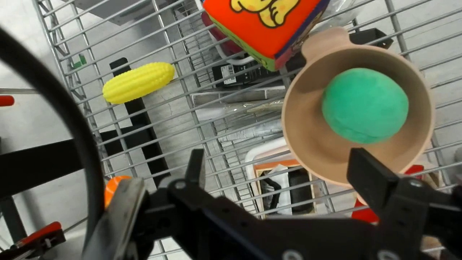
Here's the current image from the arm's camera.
Question: What's the grasp width for the yellow corn toy? Give it in millimetres. Tell me briefly.
Answer: 31 mm or so.

Question: Say which is nearer to the lens: the tan-pink bowl or the coloured cloth cube. Tell me briefly.
Answer: The coloured cloth cube is in front.

Question: In this picture, how far from the camera is the yellow corn toy? Give it in millimetres. Tell me briefly.
Answer: I'd estimate 291 mm.

Question: What is the length of the yellow corn toy at its widest or tallest, whichever is longer? Give it in millimetres. Tell me briefly.
Answer: I'd put the yellow corn toy at 90 mm.

